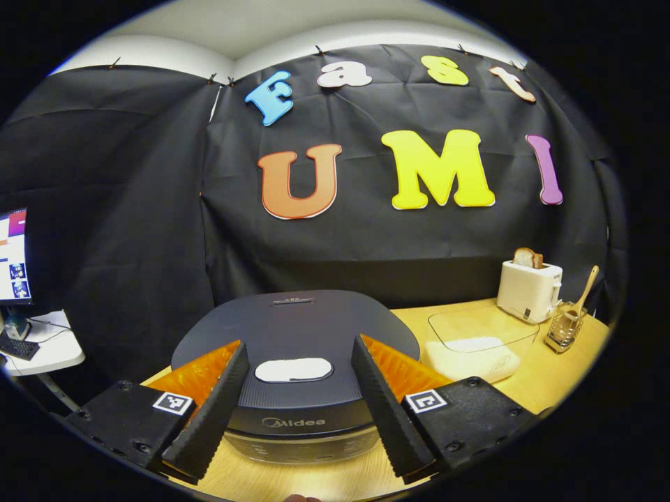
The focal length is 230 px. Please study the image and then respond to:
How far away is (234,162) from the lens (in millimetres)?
765

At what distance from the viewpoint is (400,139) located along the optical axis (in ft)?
1.92

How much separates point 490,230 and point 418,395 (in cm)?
65.7

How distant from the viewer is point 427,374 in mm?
92

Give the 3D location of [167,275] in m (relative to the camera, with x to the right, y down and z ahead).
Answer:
(-0.626, 0.106, 0.652)

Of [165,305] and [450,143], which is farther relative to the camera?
[165,305]

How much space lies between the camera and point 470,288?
2.023 ft

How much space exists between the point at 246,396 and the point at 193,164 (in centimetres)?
98.6

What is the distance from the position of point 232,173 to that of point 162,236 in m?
0.39

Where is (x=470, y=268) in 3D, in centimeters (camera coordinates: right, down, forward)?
(42.0, 5.9, 59.1)

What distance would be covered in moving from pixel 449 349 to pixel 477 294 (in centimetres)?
42.9

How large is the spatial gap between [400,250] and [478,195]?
12.35 inches

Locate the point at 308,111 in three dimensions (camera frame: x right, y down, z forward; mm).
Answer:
(-81, -605, 685)

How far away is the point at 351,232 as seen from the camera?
662 mm

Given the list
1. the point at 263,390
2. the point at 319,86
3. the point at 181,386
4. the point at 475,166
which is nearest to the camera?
the point at 181,386

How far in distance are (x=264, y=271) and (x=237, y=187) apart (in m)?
0.39

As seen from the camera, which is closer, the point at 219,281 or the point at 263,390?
the point at 263,390

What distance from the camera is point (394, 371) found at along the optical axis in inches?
3.88

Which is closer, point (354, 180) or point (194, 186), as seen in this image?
point (354, 180)

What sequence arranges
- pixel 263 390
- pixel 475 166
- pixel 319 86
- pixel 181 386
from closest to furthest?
pixel 181 386 < pixel 263 390 < pixel 475 166 < pixel 319 86

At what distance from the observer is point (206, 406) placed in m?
0.06

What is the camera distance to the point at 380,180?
63.3 centimetres

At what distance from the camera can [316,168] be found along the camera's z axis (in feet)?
2.27
